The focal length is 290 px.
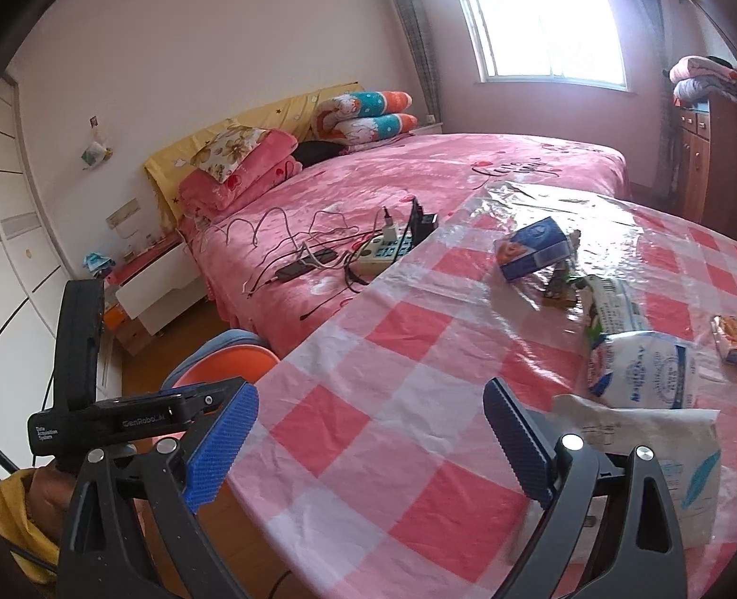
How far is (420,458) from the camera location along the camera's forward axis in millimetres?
151

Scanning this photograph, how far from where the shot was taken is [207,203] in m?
1.32

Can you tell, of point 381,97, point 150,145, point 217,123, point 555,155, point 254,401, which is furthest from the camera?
point 381,97

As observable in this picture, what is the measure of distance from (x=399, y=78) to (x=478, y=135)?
1.55 metres

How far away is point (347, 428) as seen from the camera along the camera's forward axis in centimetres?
18.1

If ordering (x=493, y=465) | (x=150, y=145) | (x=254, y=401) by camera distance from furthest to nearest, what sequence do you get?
(x=150, y=145)
(x=493, y=465)
(x=254, y=401)

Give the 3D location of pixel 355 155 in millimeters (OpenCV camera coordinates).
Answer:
(-83, -900, 1676)

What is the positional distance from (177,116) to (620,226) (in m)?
2.26

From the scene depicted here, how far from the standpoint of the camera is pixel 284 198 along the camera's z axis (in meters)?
1.25

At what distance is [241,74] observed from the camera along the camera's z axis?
1515 millimetres

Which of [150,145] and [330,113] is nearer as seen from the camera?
[150,145]

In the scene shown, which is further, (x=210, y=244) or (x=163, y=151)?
(x=163, y=151)

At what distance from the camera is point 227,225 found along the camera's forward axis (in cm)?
115.3

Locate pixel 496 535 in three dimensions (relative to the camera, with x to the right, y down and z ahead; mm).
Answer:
(64, 119, 101)

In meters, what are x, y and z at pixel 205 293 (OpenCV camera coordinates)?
(-1.002, -0.039, 1.599)

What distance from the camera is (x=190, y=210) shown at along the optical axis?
1.45m

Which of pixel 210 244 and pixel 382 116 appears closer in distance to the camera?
pixel 210 244

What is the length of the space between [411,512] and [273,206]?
1267 mm

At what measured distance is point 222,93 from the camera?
4.914 feet

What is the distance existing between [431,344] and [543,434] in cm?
15.2

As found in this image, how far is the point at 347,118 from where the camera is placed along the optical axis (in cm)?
172.5

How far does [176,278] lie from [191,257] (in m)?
0.15

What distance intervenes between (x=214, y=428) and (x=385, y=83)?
10.168ft
